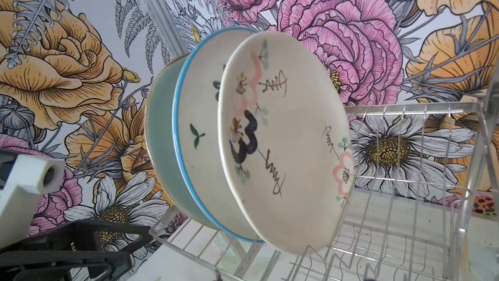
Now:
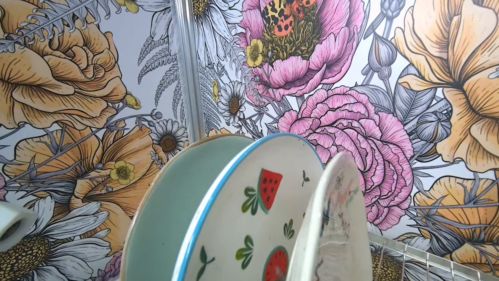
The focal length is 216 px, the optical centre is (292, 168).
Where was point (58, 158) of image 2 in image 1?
[98, 144]
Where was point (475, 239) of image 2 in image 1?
[472, 87]
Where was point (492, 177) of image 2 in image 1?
[479, 13]
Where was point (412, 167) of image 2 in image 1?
[397, 37]
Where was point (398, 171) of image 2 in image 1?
[385, 47]
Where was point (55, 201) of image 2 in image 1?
[112, 178]
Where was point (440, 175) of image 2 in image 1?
[427, 34]
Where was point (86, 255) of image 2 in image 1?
[153, 213]
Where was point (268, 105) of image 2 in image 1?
hidden
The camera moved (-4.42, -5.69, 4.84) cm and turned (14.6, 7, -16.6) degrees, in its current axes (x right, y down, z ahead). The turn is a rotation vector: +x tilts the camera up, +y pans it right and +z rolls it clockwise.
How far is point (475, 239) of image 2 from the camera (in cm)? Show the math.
In image 1: (472, 87)
Lens distortion: small, but non-square pixels can throw off triangulation
Estimated depth ≈ 37.9 cm
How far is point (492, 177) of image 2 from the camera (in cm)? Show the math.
In image 1: (479, 13)
Lens distortion: small, but non-square pixels can throw off triangulation
Estimated depth ≈ 34.6 cm
